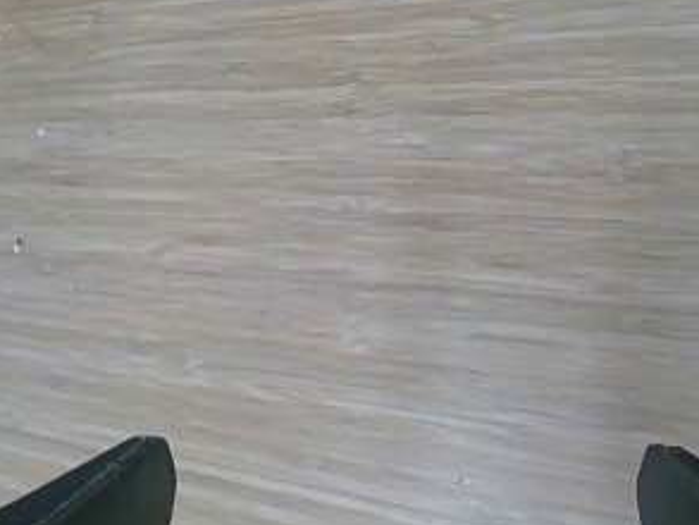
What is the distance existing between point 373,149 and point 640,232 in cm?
10.4

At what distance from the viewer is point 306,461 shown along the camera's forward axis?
0.347 meters

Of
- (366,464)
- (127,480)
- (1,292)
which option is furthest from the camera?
(1,292)

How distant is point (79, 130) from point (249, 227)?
11.0cm

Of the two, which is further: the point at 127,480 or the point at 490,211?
the point at 490,211

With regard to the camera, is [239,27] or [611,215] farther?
[239,27]

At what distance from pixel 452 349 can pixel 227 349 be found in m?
0.100

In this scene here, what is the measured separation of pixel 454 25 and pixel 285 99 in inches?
2.94

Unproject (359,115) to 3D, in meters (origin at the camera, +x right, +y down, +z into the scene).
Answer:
(0.004, -0.053, 0.347)

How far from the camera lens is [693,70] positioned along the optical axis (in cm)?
28.0

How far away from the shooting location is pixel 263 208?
0.369 metres

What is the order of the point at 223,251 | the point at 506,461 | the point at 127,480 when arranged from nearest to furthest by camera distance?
the point at 127,480 → the point at 506,461 → the point at 223,251

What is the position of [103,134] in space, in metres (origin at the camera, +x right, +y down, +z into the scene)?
(-0.107, -0.055, 0.423)

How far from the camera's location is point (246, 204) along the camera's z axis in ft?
1.226

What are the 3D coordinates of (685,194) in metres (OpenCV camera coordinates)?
(0.101, -0.020, 0.277)

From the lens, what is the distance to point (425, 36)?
1.096 ft

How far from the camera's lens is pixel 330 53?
357 millimetres

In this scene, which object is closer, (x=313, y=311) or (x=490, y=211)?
(x=490, y=211)

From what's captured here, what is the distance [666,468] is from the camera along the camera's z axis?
0.130 metres

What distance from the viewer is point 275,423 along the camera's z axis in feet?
1.169

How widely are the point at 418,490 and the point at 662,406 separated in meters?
0.091

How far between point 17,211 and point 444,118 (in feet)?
0.744

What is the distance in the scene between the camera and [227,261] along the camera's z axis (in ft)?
1.237
